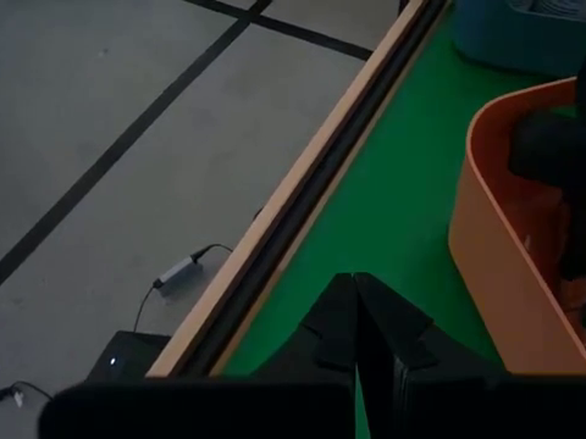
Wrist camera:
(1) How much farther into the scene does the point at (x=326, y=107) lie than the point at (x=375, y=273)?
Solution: I'd say 1.23 m.
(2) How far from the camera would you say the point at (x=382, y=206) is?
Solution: Its depth is about 0.35 m.
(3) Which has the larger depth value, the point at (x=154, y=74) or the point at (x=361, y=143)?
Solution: The point at (x=154, y=74) is further away.
